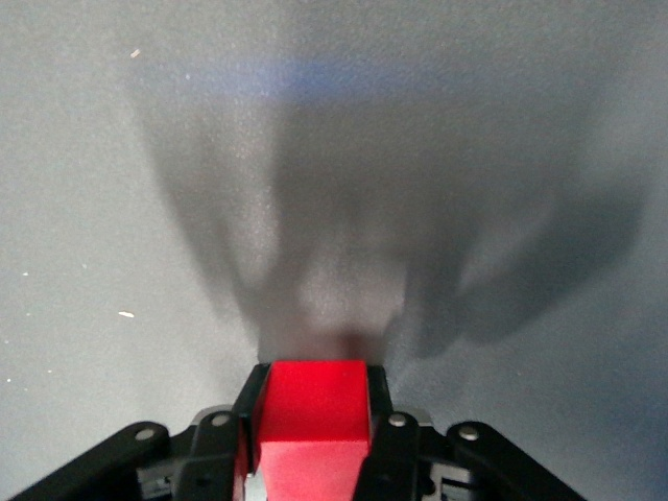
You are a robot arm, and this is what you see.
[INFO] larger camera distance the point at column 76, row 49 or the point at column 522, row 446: point at column 522, row 446
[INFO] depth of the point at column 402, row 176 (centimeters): 10.8
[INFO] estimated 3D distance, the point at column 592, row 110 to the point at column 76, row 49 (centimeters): 12.4
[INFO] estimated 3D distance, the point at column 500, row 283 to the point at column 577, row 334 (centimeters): 3.6
